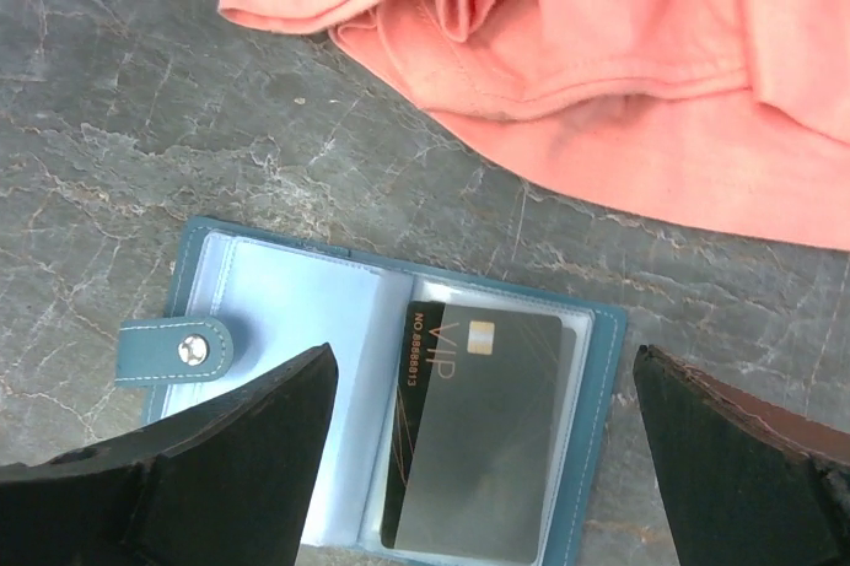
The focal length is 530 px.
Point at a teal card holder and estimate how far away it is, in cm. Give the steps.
Position in the image: (273, 294)
Edge pixels: (118, 350), (597, 454)
Size in the image = sqrt((597 - 118)**2 + (454 - 350)**2) = 490 px
Physical size ~ 16.5 cm
Distance = focal length * physical size / size in the image = 530 * 16.5 / 490 = 17.8 cm
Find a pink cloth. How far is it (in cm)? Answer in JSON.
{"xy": [740, 117], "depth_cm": 19.1}
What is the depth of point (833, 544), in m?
0.064
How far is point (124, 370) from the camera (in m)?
0.169
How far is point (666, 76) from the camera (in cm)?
18.1
